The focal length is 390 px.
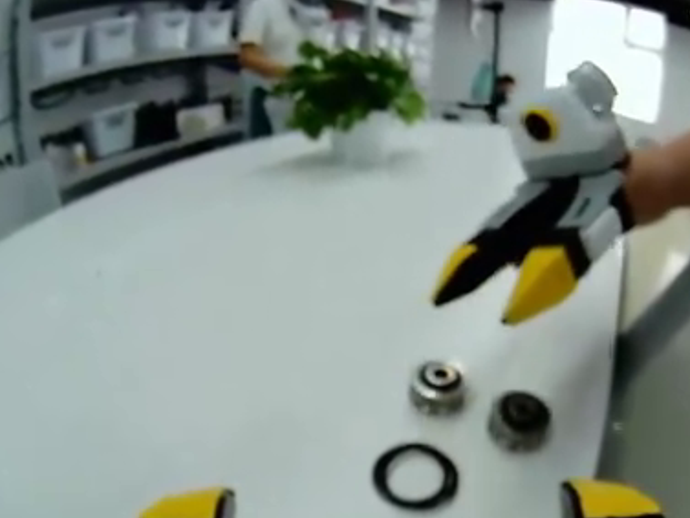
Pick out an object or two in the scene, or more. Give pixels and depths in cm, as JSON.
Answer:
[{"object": "potted plant", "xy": [352, 90], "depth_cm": 79.8}]

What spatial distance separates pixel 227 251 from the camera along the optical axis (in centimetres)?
49.5

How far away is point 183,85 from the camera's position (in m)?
2.378

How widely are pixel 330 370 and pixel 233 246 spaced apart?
11.13 inches

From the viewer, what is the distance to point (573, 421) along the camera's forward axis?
0.221 metres

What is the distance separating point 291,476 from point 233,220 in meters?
0.463

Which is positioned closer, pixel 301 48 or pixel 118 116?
pixel 301 48

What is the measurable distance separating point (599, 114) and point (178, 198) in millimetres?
748

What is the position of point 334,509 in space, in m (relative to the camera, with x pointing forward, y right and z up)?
(0.184, -0.009, -0.138)

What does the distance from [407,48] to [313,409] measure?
416.5 centimetres

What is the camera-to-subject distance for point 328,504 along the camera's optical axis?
18.7 cm

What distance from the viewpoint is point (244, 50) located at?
1.541m

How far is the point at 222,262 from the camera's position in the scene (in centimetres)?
46.7

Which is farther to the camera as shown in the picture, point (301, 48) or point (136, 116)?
point (136, 116)

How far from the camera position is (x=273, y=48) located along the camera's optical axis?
1567mm

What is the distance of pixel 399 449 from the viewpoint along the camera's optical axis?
217 millimetres

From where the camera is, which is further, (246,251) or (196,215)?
(196,215)

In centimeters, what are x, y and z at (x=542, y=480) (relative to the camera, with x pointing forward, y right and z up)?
(18.5, 11.8, -13.2)
